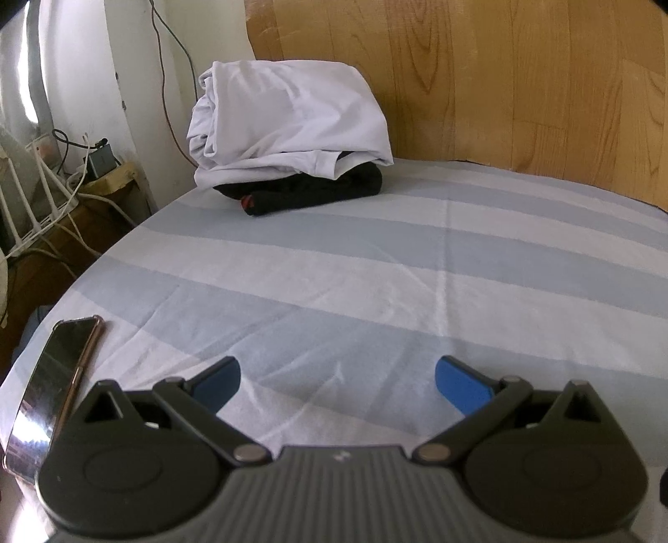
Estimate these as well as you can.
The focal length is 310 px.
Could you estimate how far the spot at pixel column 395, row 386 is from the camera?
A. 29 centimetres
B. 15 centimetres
B

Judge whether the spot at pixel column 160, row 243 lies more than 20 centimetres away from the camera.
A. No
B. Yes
B

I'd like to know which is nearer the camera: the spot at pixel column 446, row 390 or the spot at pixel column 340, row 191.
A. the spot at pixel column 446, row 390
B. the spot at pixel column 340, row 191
A

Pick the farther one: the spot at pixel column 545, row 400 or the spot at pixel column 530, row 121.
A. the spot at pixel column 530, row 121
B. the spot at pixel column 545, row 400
A

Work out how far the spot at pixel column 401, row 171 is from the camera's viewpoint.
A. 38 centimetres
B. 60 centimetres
A

